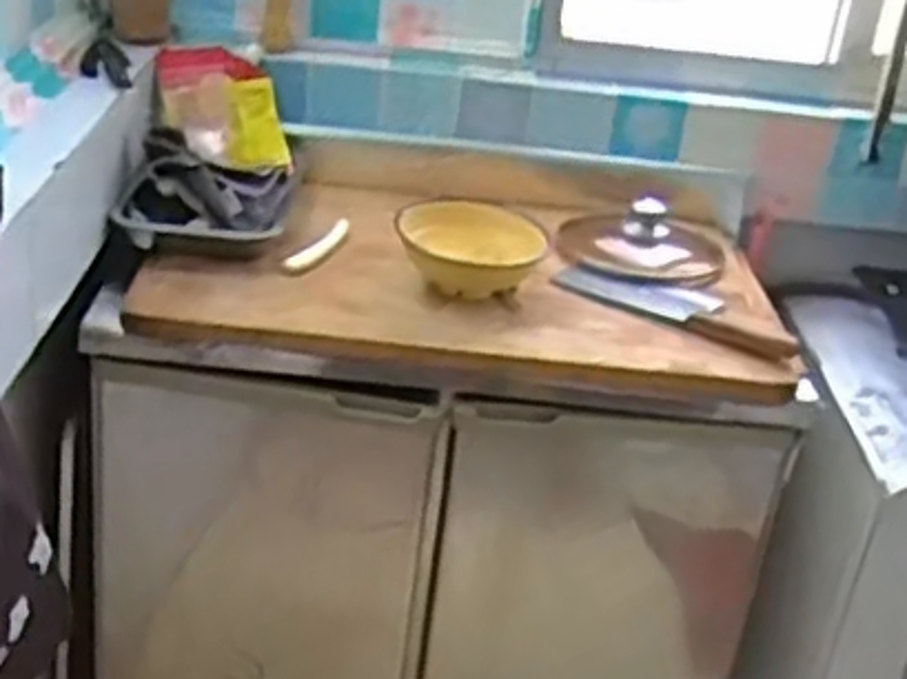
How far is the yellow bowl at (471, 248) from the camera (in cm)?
147.6
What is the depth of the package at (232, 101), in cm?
164.9
